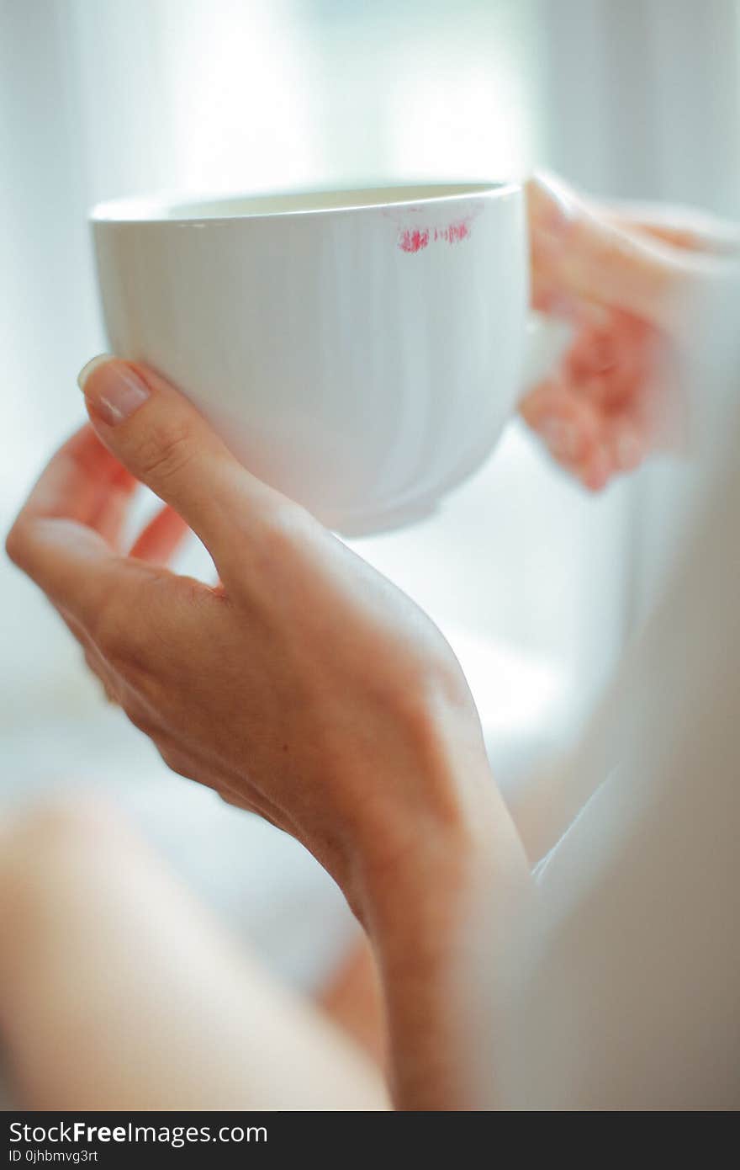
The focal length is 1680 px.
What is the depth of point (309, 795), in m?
0.39
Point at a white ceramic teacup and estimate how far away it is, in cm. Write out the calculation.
Pixel: (333, 332)
Opposite edges: (98, 272), (526, 380)
Size in the image = sqrt((526 - 98)^2 + (380 - 272)^2) = 441 px
Physical size ≈ 10.2 cm
Depth = focal length * physical size / size in the image = 1680 * 10.2 / 441 = 38.9 cm
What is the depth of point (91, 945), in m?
0.45
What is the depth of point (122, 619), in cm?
41.8
